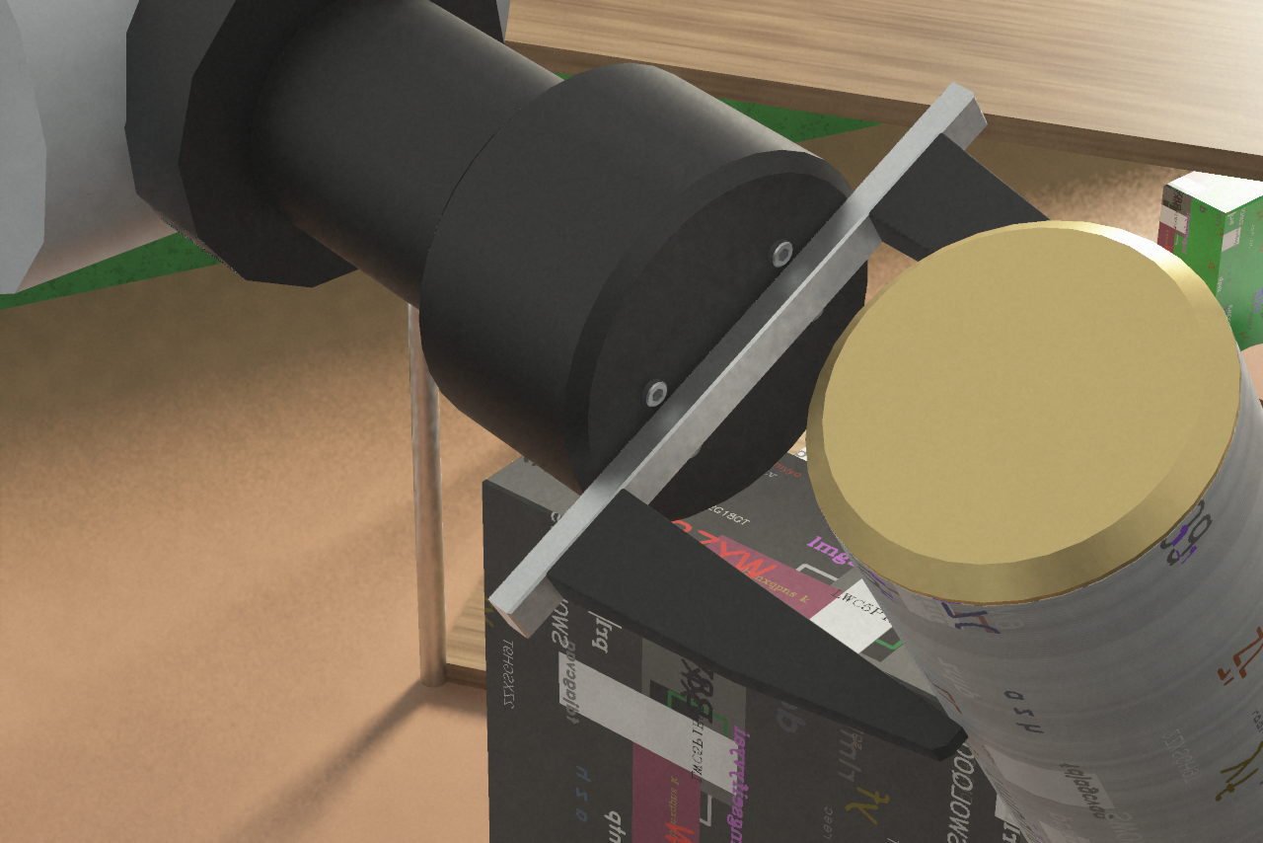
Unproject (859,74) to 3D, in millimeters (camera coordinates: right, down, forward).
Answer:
(64, -98, 895)

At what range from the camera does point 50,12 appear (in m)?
0.606

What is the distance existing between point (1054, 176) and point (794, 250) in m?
0.792

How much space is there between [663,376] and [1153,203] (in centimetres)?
79.7

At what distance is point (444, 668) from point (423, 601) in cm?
2.9

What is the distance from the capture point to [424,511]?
3.305 ft

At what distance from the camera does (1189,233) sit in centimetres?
114.6

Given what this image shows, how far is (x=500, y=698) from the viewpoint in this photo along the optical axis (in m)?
0.834

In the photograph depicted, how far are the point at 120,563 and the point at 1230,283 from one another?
0.410 meters

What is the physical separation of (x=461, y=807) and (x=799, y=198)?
18.55 inches

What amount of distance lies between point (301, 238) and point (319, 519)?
0.490 meters

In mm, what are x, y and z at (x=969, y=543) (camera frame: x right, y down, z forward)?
(48, 17, 454)

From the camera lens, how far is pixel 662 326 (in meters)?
0.550

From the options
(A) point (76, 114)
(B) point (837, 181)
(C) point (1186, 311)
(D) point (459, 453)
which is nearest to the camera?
(C) point (1186, 311)

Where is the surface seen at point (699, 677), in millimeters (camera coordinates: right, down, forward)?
(17, 63, 777)

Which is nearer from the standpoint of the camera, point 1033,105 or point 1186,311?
point 1186,311

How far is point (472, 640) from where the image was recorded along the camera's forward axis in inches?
41.52

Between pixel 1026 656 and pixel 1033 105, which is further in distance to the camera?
pixel 1033 105

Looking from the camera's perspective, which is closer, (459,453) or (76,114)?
(76,114)

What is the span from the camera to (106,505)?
3.713 ft

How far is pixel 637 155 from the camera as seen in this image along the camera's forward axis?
21.68 inches

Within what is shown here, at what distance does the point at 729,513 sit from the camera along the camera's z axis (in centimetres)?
78.7

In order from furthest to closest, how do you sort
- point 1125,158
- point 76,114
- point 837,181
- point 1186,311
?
point 1125,158, point 76,114, point 837,181, point 1186,311
